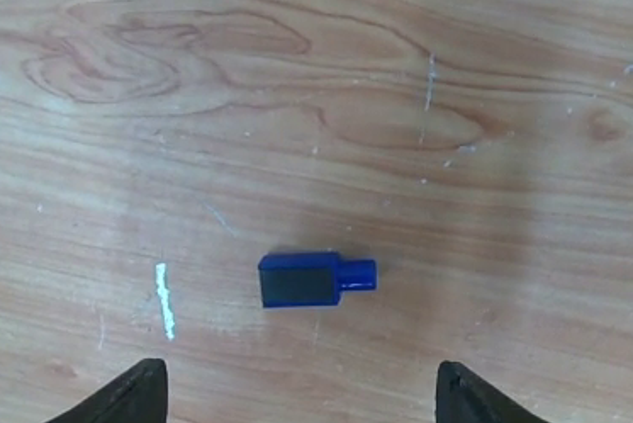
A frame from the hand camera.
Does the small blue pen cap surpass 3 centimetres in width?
No
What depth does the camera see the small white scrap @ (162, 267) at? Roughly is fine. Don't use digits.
Twenty centimetres
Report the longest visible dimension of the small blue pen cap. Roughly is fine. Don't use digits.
Three centimetres
